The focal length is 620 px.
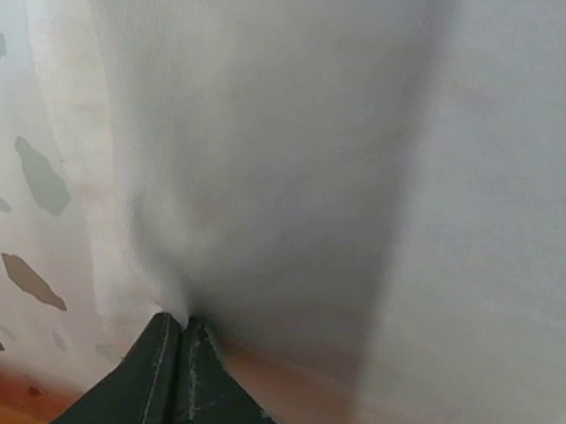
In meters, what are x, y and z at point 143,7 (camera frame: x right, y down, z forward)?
(-0.023, -0.034, 0.100)

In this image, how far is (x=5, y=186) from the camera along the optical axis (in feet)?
0.47

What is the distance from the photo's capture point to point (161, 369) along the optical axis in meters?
0.10

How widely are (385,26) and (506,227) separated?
1.52 inches

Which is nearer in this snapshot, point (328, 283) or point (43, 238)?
point (328, 283)

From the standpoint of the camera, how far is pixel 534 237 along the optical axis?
0.10 metres

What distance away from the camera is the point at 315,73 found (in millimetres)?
98

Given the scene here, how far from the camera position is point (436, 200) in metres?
0.10

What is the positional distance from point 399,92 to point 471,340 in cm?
5.3

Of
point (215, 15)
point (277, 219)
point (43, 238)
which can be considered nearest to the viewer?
point (215, 15)

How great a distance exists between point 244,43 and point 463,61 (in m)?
0.03

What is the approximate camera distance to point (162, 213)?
5.00 inches

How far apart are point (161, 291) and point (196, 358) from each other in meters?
0.04

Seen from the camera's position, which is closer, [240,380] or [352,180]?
[352,180]

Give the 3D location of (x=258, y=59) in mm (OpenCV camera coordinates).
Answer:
(-4, -24, 100)

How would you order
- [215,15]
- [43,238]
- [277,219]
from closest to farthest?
[215,15]
[277,219]
[43,238]

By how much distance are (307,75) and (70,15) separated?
0.04 metres

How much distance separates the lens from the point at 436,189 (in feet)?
0.34

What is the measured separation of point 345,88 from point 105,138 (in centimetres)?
5.1

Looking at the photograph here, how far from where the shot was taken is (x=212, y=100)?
0.351 feet

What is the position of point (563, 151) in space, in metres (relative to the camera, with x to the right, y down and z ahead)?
(0.040, -0.009, 0.093)

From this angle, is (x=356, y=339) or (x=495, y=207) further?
(x=356, y=339)

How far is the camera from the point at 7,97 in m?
0.12
